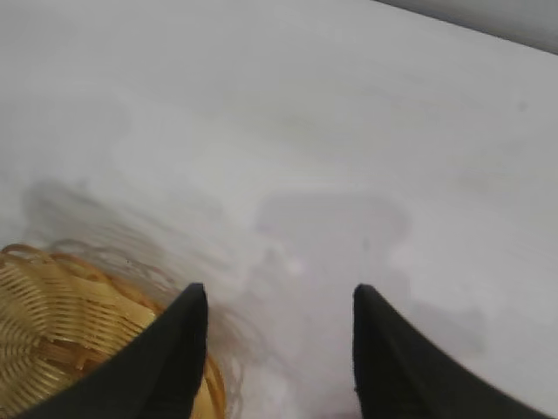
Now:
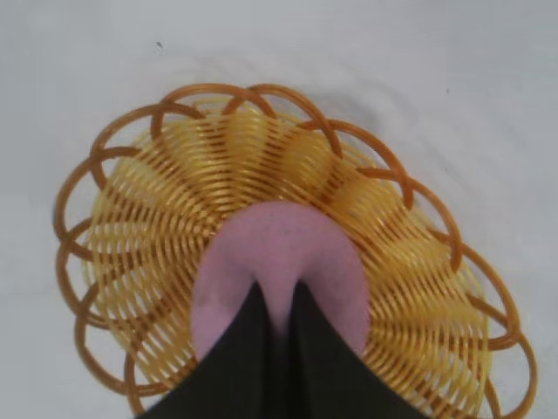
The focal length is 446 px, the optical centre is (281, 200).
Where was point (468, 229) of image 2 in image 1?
[214, 290]
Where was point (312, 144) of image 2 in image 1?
[58, 271]
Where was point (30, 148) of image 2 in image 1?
out of view
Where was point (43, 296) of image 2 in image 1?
out of view
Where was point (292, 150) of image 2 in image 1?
[54, 278]
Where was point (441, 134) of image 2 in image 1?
[177, 233]
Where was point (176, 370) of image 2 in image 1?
out of view
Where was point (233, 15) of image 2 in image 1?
[29, 202]
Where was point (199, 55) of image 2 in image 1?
[14, 233]
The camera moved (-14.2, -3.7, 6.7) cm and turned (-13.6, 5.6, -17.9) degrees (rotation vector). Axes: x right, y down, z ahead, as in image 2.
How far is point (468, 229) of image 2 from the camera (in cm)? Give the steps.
Same point in image 1: (214, 290)
Lens distortion: small
Corrected for the turn = (214, 290) rotated by (13.6, -5.6, 17.9) degrees = (162, 153)
Shift in x = 162 − 468 = -306 px
Pixels from centre = 162 − 281 = -119 px
Depth = (focal length × move right − pixels from centre × move ahead) / shift = (446 × (-14.2) − (-119) × 6.7) / (-306) = (-6333.2 − (-797.3)) / (-306) = -5535.9 / (-306) = 18.1 cm
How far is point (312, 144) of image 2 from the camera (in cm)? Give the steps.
Same point in image 1: (58, 271)
Lens distortion: small
Corrected for the turn = (58, 271) rotated by (13.6, -5.6, 17.9) degrees = (4, 83)
Shift in x = 4 − 312 = -308 px
Pixels from centre = 4 − 281 = -277 px
Depth = (focal length × move right − pixels from centre × move ahead) / shift = (446 × (-14.2) − (-277) × 6.7) / (-308) = (-6333.2 − (-1855.9)) / (-308) = -4477.3 / (-308) = 14.5 cm
